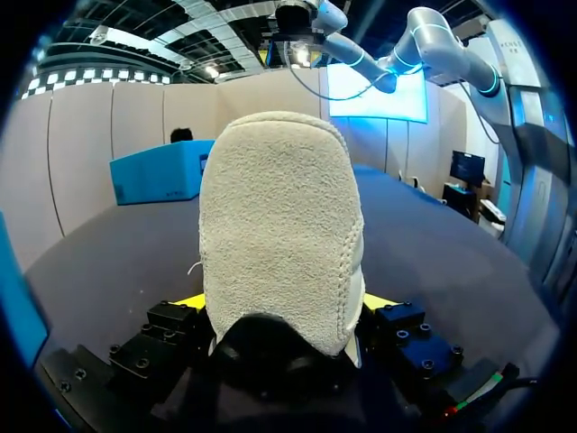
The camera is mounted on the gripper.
**Question:** If you measured from the camera, would pixel [270, 85] or pixel [225, 285] be closer?
**Answer:** pixel [225, 285]

**Question:** Guess how far pixel [261, 103] is from the lens. (in feet) Roughly is fine.
**Answer:** 7

**Question:** Depth estimate for pixel [393, 104], please. (in feet) Roughly is fine.
**Answer:** 4

**Question:** Is pixel [214, 124] nearer to the camera than pixel [191, 232], or the other way round?
**Answer:** pixel [191, 232]

